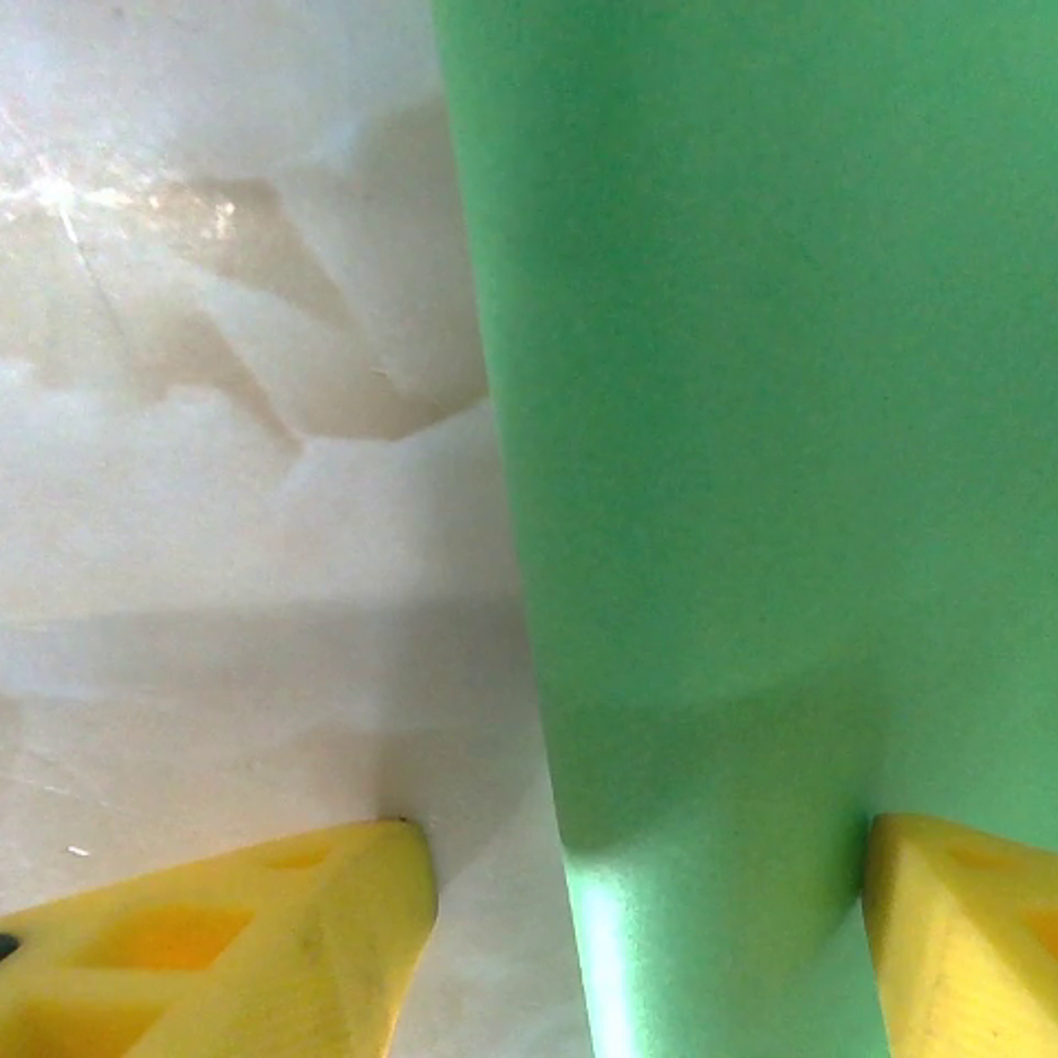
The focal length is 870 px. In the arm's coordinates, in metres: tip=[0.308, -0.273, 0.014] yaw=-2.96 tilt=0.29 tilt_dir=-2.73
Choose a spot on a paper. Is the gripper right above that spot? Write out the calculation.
Paper: pixel (887, 397)
Where the gripper would land: (636, 853)
Offset right in the image ≈ 0.023 m
Offset up in the image ≈ 0.049 m
Image right, in the arm's axes = (cos(yaw), sin(yaw)) = (cos(-2.96), sin(-2.96)) = (-0.984, -0.181)
Image up, in the arm's axes = (-sin(yaw), cos(yaw)) = (0.181, -0.984)
Move = offset right × image right + offset up × image up = 0.023 × (-0.984, -0.181) + 0.049 × (0.181, -0.984) = (-0.014, -0.052) m
Target = tip + move = (0.308, -0.273) + (-0.014, -0.052) = (0.294, -0.325) m
Length of the move = √((-0.014)² + (-0.052)²) = 0.054 m
Lined up (within 0.02 m)? 0.054 ≥ 0.02, so no
